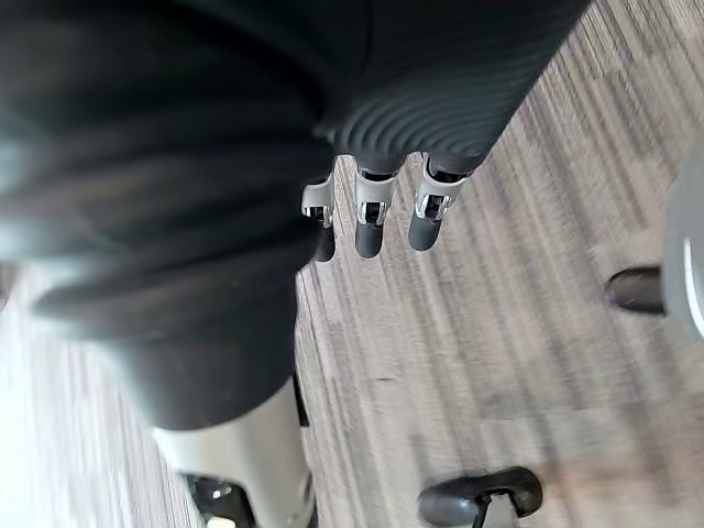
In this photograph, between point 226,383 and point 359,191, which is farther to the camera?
point 359,191

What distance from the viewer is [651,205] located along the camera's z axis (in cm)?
52.0

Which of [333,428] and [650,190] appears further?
[333,428]

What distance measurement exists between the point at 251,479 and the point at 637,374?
64.6 centimetres

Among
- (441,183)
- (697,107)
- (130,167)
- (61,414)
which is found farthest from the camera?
(61,414)

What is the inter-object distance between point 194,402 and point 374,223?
0.128 meters

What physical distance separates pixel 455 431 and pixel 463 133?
62.7 centimetres

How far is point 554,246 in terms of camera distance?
56.2cm

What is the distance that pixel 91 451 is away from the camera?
111.9 cm

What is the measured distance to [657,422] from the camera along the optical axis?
491 millimetres

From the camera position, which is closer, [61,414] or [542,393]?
[542,393]

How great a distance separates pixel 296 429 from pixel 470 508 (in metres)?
0.558

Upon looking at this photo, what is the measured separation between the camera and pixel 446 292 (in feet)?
2.048

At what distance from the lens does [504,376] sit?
57.3 centimetres

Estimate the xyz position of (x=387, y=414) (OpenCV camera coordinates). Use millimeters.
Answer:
(88, 267, 656)

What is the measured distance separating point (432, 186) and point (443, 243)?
1.698ft

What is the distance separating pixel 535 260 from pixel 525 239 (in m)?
0.040

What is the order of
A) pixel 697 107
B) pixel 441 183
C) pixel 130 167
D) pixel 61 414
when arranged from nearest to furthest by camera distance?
pixel 130 167 → pixel 441 183 → pixel 697 107 → pixel 61 414

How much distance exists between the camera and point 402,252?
0.665 metres

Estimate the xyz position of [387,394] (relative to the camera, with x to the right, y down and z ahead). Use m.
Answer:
(0.088, 0.229, 0.659)

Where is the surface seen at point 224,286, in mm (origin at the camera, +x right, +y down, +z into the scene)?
(-20, 1, 56)

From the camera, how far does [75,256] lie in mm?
48

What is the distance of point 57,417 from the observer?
48.51 inches
